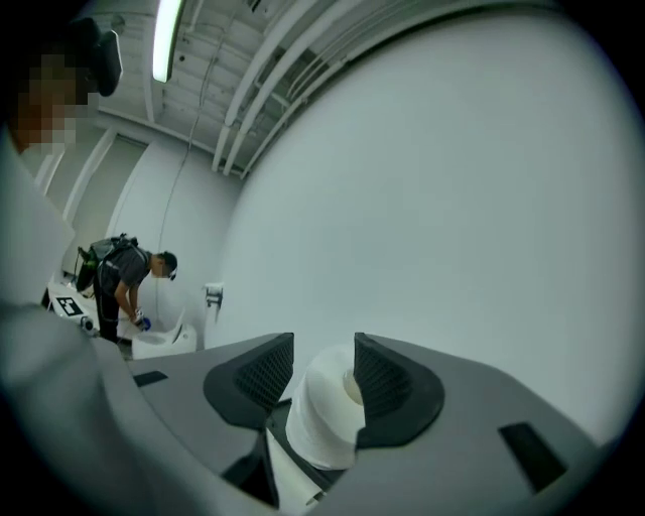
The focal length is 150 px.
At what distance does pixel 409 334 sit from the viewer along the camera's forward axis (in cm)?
14.8

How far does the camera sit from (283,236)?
44.1 cm

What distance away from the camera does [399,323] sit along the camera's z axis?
0.523 ft

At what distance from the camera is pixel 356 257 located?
0.762ft

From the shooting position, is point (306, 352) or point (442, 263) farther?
point (306, 352)

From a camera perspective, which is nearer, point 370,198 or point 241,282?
point 370,198

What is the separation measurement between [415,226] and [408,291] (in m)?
0.084

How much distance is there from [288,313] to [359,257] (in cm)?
19.9

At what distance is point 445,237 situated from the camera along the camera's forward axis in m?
0.146

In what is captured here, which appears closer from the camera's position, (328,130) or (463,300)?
(463,300)

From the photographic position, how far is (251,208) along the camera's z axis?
946 mm

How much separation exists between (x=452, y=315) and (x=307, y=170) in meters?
0.517

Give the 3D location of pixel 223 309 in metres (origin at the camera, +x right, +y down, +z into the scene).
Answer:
(-0.610, 0.319, 0.801)

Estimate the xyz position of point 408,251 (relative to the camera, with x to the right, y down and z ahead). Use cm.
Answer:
(10.6, -0.7, 17.6)

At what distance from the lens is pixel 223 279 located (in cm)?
104.1

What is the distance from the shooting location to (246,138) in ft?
4.577

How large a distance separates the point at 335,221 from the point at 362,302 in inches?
6.45

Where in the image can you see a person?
(125, 282)

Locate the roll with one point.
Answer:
(326, 411)
